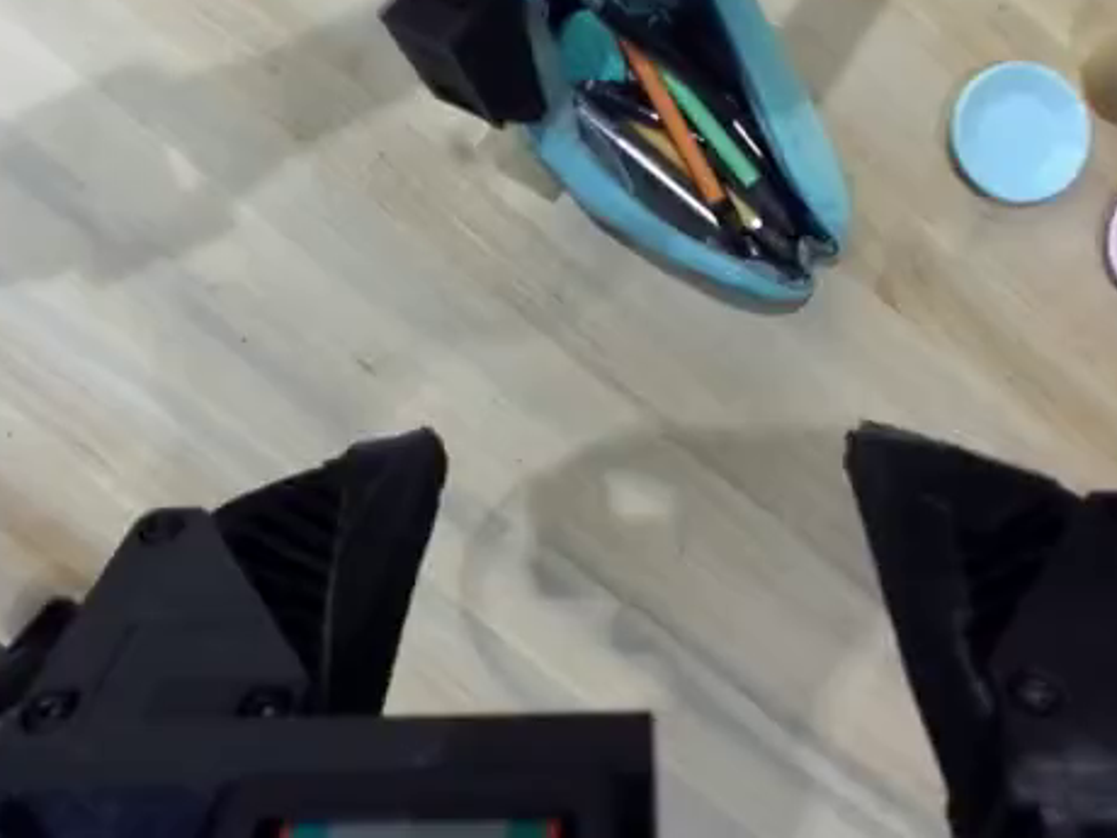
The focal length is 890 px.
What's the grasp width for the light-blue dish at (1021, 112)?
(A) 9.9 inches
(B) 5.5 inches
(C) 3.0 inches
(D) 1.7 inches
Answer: C
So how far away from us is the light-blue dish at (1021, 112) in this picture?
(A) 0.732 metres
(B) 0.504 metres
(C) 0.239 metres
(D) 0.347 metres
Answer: B
